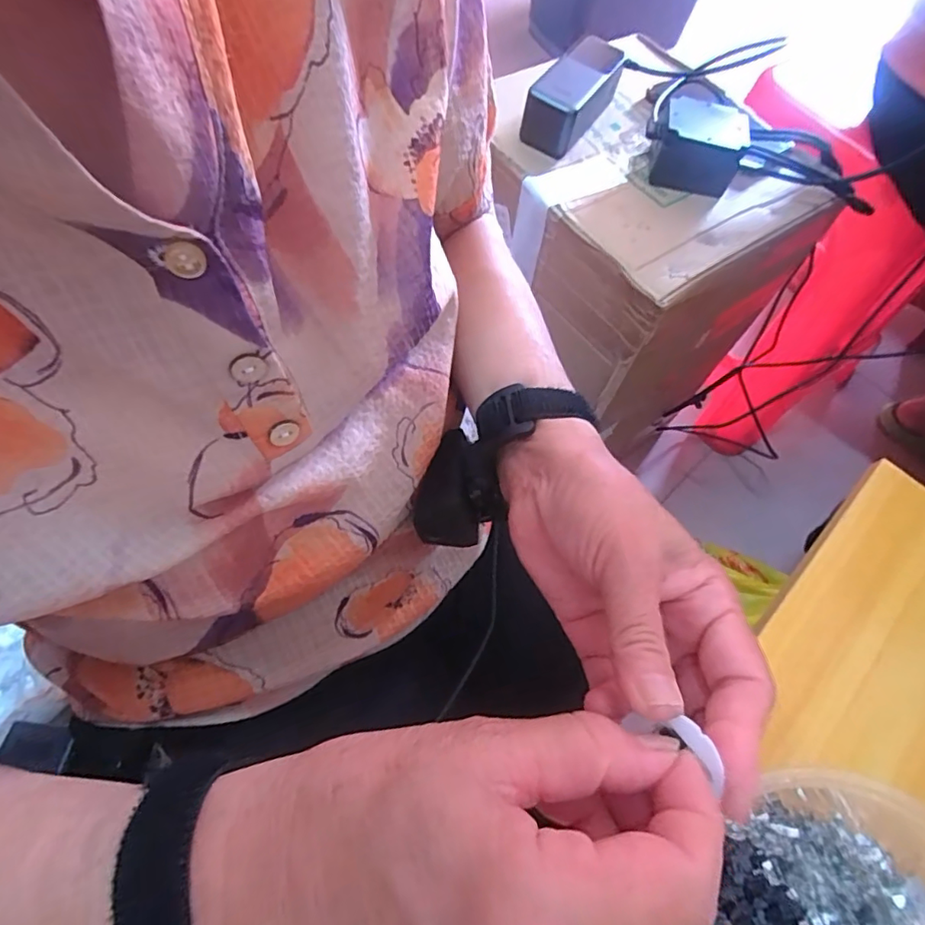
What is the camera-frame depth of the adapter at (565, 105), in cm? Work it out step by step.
Edges: (613, 46), (528, 146)
Actual size across the line of sight ≈ 13.1 cm
Size in pixels = sqrt((613 - 528)^2 + (146 - 46)^2) = 131 px
Focal length ≈ 540 px
Depth = focal length * actual size / size in pixels = 540 * 13.1 / 131 = 54.0 cm
